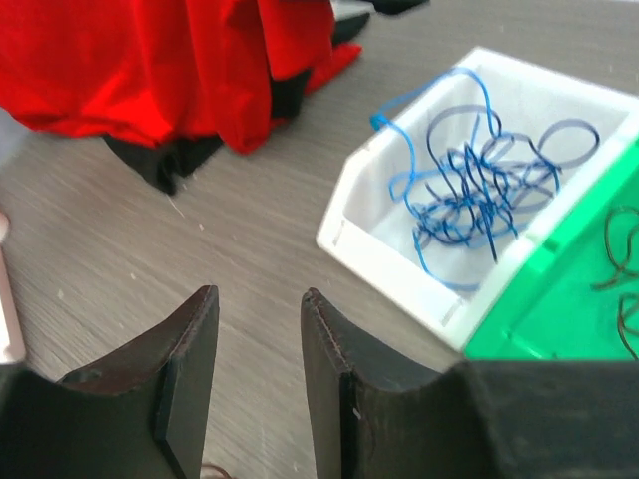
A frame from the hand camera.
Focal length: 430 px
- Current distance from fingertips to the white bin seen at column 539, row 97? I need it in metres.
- About 0.264 metres.
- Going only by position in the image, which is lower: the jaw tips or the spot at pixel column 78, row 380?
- The spot at pixel column 78, row 380.
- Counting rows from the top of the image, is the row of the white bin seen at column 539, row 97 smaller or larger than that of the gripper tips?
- Smaller.
